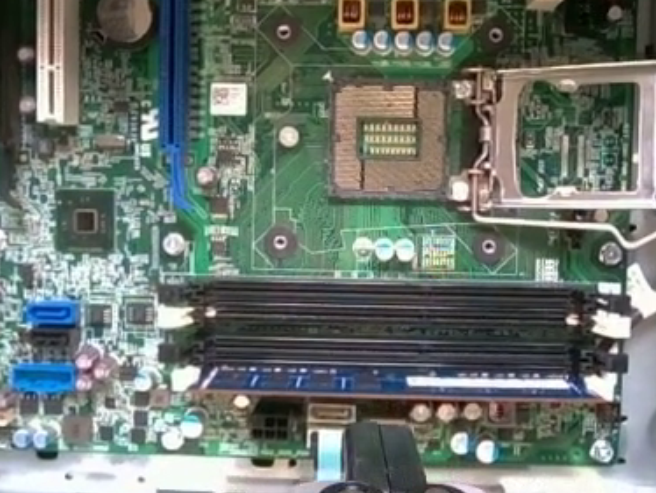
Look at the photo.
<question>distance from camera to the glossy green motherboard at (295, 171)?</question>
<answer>Roughly 24.9 cm.</answer>
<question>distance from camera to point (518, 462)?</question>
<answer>Roughly 25.5 cm.</answer>
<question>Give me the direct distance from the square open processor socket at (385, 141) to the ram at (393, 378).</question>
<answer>Roughly 8.3 cm.</answer>
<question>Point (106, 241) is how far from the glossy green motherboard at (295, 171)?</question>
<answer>Roughly 7.4 cm.</answer>
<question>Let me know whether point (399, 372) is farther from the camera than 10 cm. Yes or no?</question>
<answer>Yes.</answer>
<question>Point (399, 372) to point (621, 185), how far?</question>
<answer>Roughly 10.3 cm.</answer>
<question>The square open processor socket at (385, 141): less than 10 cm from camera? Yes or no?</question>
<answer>No.</answer>
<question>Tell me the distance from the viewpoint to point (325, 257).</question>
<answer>Roughly 25.1 cm.</answer>
